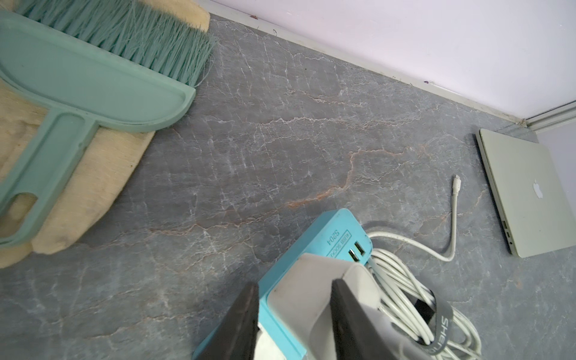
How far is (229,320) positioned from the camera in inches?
2.72

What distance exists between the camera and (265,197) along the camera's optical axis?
0.19 meters

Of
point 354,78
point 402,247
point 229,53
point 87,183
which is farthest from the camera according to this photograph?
point 354,78

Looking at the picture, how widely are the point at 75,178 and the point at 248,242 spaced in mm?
122

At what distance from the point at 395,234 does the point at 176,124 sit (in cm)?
25.7

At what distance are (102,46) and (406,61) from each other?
40.2 centimetres

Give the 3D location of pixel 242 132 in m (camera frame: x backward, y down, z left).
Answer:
(-0.197, -0.041, 0.045)

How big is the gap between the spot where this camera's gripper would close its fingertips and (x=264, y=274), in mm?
84

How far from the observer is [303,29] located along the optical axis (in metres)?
0.28

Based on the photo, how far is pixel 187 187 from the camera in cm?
16.6

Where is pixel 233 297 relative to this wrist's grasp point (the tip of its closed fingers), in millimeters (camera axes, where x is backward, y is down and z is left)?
(-64, 38, 44)

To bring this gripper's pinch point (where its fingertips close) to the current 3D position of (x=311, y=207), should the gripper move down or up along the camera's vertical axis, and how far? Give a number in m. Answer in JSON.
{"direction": "up", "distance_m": 0.022}

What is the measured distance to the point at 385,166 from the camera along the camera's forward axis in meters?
0.26

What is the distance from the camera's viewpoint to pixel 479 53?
0.34 m

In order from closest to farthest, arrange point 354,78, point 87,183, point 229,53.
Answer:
point 87,183
point 229,53
point 354,78

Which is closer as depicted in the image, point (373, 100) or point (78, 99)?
point (78, 99)

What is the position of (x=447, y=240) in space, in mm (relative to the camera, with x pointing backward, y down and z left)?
(-275, 80, -215)

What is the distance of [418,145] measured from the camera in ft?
0.99

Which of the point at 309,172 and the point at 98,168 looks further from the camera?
the point at 309,172

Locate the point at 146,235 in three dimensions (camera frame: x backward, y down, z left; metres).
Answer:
(-0.147, 0.040, 0.104)

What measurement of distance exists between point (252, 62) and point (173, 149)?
0.12 m

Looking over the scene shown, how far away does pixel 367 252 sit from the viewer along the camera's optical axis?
0.18 meters

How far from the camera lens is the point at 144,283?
0.459 feet

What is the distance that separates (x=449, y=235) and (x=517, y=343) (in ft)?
0.56

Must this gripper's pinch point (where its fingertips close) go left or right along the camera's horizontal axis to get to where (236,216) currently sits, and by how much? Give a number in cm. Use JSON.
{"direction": "left", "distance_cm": 4.6}

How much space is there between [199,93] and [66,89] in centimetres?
8.7

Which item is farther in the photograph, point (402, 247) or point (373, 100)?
point (373, 100)
